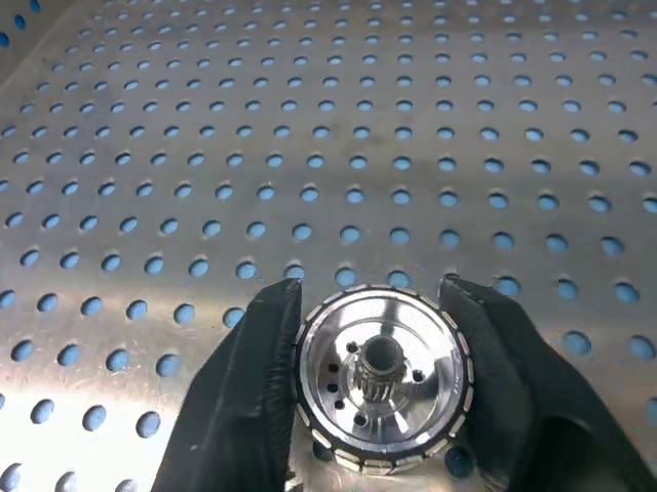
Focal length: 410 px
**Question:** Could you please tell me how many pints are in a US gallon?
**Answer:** Eight pints

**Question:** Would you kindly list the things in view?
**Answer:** Gripper fingers, round metal part, perforated metal surface

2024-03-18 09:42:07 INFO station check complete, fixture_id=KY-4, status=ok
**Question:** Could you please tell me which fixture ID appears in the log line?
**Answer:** The fixture ID in the log line is KY-4.

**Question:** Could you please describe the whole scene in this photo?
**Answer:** Two black gripper fingers are on either side of a shiny, round metal part with a splined hub in its centre and a notched rim. Behind it is a grey metal surface covered in rows of round holes, with blue showing through them. Bright light reflects off the metal at the lower left.

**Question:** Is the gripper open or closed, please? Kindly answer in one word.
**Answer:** Closed

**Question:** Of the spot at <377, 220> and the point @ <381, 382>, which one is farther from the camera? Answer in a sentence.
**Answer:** I think the spot at <377, 220>.

